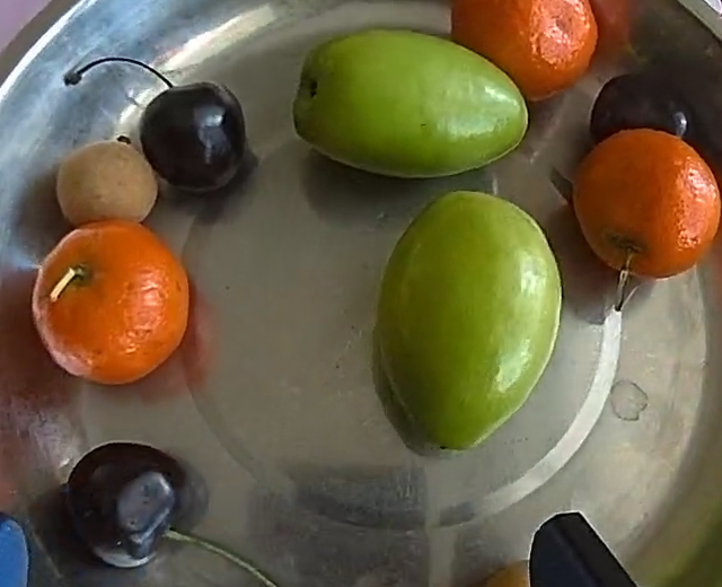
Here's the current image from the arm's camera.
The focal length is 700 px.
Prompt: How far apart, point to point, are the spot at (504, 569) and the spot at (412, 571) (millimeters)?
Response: 22mm

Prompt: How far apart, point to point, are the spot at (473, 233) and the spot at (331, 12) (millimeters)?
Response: 95mm

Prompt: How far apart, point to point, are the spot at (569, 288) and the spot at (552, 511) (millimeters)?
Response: 56mm

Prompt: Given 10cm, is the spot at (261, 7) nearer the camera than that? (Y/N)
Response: N

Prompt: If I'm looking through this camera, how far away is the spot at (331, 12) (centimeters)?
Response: 19.6cm

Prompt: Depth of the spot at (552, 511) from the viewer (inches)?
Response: 6.1in

